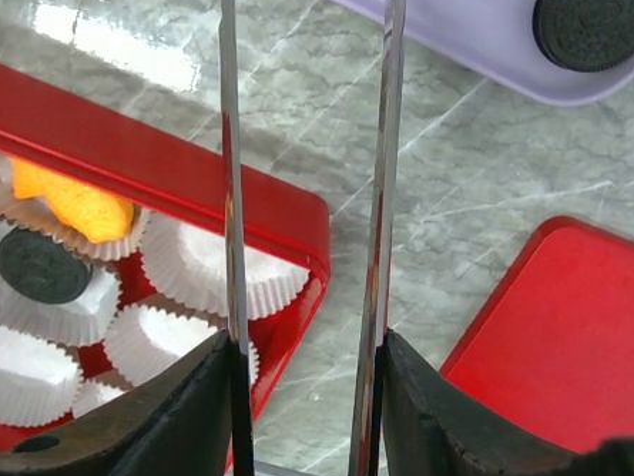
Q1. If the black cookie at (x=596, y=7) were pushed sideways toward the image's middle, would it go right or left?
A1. Left

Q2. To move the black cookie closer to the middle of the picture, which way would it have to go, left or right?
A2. Left

